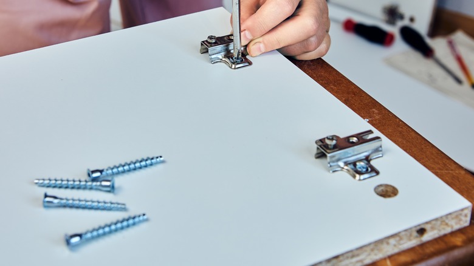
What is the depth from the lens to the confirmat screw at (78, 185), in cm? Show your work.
Edges: (34, 183), (114, 185)
True span parallel to the image plane: about 4.9 cm
Span in pixels = sqrt((114 - 34)^2 + (185 - 183)^2) = 80 px
Focal length: about 960 px
Depth = focal length * true span / span in pixels = 960 * 4.9 / 80 = 58.8 cm
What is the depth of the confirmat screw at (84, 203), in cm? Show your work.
Edges: (42, 199), (126, 210)
True span parallel to the image plane: about 5.1 cm
Span in pixels = sqrt((126 - 42)^2 + (210 - 199)^2) = 85 px
Depth = focal length * true span / span in pixels = 960 * 5.1 / 85 = 57.6 cm
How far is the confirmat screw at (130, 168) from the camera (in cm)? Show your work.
Edges: (87, 176), (164, 159)
True span parallel to the image plane: about 4.9 cm
Span in pixels = sqrt((164 - 87)^2 + (176 - 159)^2) = 79 px
Depth = focal length * true span / span in pixels = 960 * 4.9 / 79 = 59.5 cm
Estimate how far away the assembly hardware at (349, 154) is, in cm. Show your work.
Edges: (314, 154), (383, 154)
True span parallel to the image plane: about 4.3 cm
Span in pixels = 383 - 314 = 69 px
Depth = focal length * true span / span in pixels = 960 * 4.3 / 69 = 59.8 cm
